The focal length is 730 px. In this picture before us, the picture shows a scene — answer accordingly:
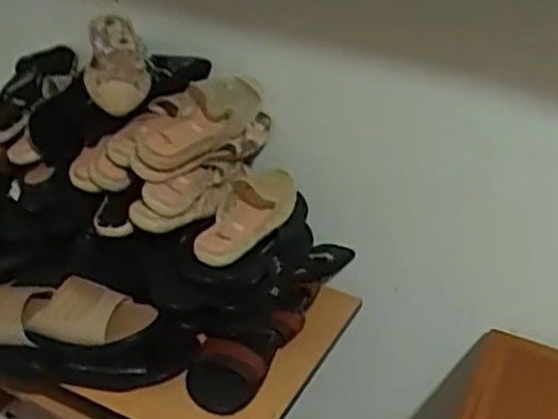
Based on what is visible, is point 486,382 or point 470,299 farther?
point 470,299

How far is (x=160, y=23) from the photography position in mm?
1148

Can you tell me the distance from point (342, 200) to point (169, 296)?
0.344 metres

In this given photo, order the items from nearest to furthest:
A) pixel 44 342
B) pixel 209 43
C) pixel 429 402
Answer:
1. pixel 44 342
2. pixel 209 43
3. pixel 429 402

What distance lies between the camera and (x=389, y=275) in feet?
4.114

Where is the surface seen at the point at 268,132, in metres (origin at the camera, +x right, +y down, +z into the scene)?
(-0.016, -0.115, 1.099)

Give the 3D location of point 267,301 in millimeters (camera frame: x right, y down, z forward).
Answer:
(-17, 135, 1069)

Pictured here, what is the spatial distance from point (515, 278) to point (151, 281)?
1.907ft

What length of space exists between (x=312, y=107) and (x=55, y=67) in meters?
0.399

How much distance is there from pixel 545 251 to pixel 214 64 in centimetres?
58.0

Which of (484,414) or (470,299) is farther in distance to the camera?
(470,299)

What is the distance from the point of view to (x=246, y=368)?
101.9 centimetres

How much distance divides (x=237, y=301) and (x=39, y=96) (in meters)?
0.427

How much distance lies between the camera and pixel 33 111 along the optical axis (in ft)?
3.588

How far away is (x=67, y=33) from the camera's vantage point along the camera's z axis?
3.626 feet

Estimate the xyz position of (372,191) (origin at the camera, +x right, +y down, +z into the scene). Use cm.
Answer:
(14.7, -2.8, 114.8)

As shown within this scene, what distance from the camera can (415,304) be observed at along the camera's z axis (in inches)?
49.77

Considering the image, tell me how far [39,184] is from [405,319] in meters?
0.655

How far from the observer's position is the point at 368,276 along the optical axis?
127.3 cm

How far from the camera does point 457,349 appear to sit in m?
1.288

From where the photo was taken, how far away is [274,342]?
1.065m

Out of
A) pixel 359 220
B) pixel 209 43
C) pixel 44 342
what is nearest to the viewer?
pixel 44 342

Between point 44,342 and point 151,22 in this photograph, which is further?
point 151,22
